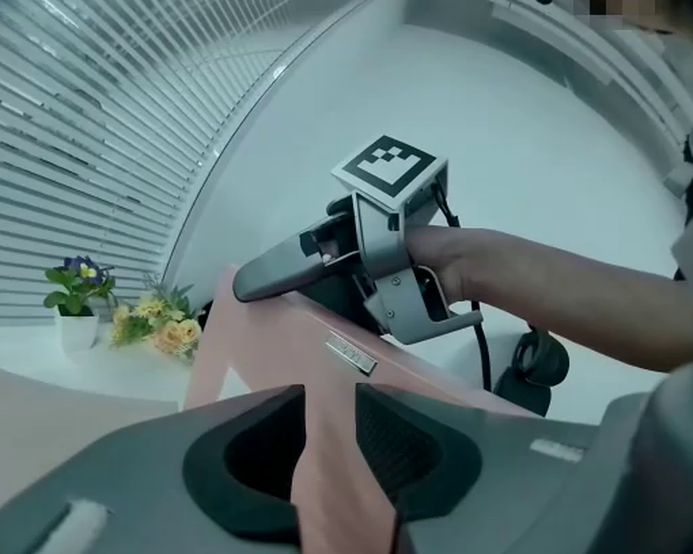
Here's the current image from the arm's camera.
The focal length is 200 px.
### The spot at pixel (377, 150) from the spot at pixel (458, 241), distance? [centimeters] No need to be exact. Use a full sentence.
A string stretched from the spot at pixel (377, 150) to the spot at pixel (458, 241) would measure 9 cm.

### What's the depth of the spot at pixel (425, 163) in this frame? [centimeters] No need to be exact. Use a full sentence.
The range from the camera to the spot at pixel (425, 163) is 13 cm.

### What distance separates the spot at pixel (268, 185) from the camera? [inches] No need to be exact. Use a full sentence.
Along the camera's viewing axis, the spot at pixel (268, 185) is 24 in out.

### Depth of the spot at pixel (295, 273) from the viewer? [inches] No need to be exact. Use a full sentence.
From the lens, the spot at pixel (295, 273) is about 6 in away.

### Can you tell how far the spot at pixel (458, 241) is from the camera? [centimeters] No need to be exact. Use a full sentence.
The estimated depth of the spot at pixel (458, 241) from the camera is 14 cm.

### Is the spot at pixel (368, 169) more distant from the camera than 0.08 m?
Yes

